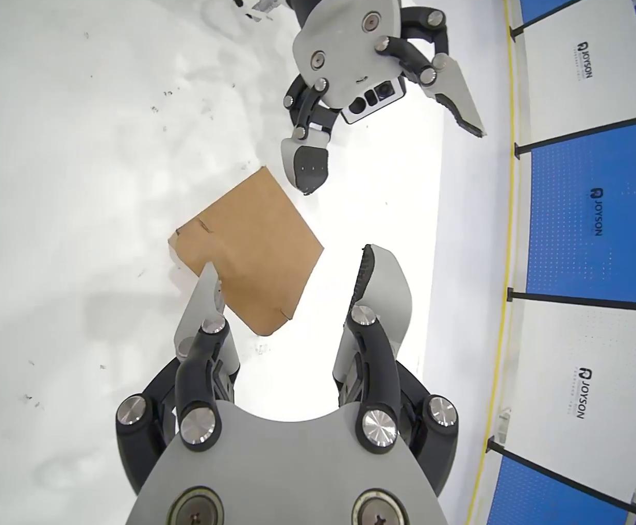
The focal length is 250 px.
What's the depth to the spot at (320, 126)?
Somewhere near 204 mm.
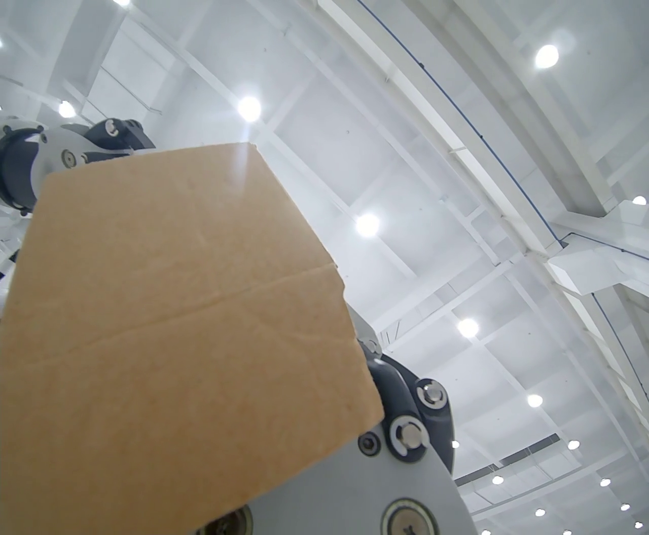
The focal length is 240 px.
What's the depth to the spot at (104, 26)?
Somewhere near 4840 mm.
